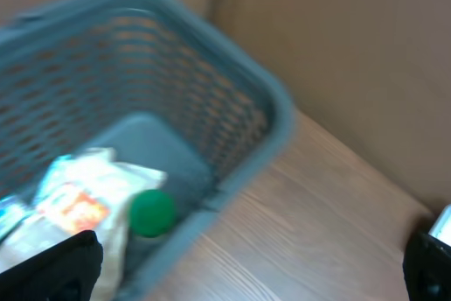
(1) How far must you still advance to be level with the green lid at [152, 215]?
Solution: roughly 0.245 metres
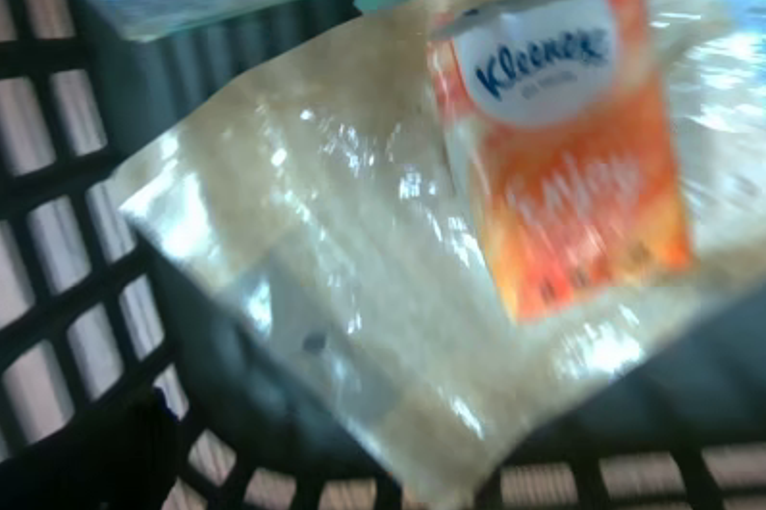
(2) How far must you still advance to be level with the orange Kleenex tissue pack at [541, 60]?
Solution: roughly 0.072 metres
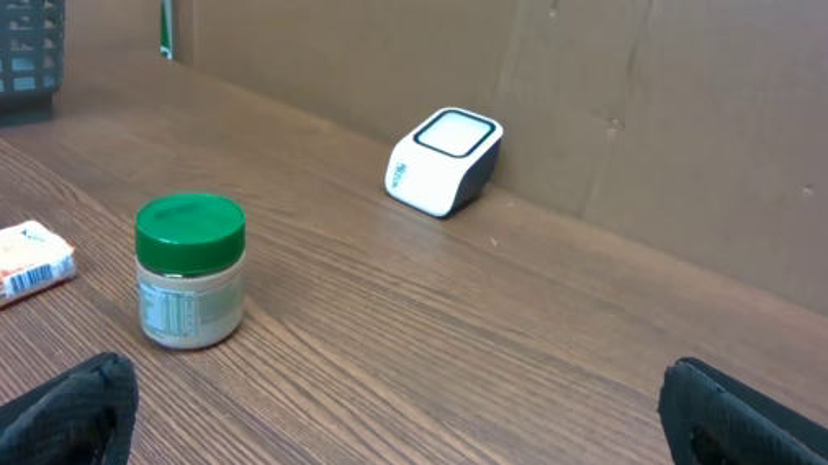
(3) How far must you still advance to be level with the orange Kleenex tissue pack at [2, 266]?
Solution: roughly 0.226 metres
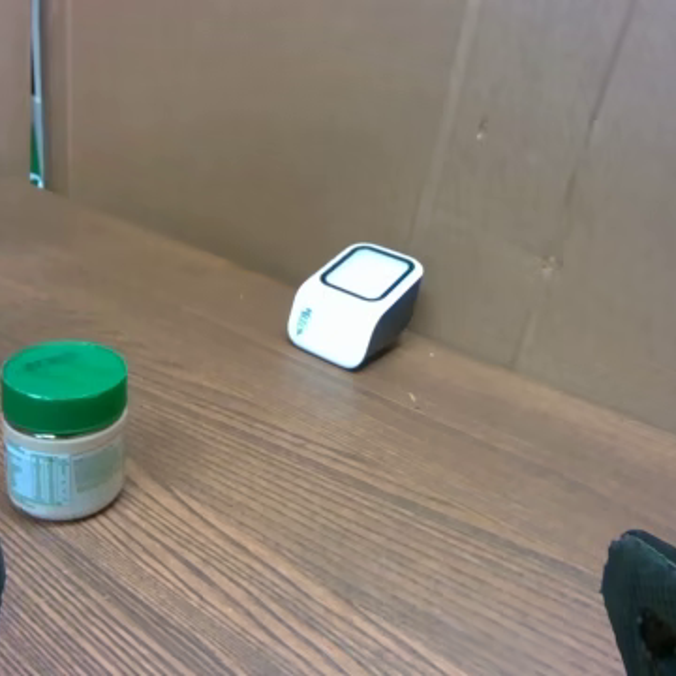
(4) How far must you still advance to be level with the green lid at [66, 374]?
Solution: roughly 0.218 metres
